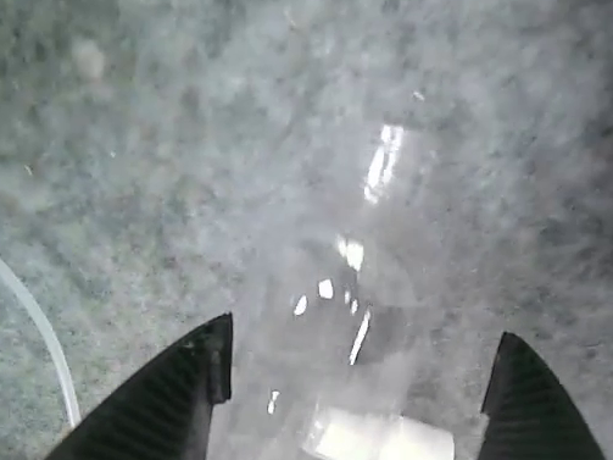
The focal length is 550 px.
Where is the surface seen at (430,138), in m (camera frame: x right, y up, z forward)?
(0.030, 0.022, 0.136)

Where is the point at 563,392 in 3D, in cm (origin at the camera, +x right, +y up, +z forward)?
(4.7, -3.0, 10.3)

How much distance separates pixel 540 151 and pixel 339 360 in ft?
0.270

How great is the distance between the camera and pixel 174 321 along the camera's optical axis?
164 mm

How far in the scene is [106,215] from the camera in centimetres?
14.6

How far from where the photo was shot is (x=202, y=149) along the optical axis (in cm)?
13.7

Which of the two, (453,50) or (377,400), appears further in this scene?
(377,400)

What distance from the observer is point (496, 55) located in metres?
0.127

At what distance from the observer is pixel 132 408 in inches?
3.93

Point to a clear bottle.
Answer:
(335, 322)

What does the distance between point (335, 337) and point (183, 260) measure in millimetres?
51

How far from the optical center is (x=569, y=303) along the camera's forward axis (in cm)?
15.9

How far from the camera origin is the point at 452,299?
159 millimetres

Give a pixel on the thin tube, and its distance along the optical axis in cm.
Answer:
[14,281], 15.7 cm

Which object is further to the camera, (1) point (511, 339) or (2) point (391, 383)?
(2) point (391, 383)

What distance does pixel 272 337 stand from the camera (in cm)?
16.7

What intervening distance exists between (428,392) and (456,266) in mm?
47

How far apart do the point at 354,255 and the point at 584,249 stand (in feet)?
0.199
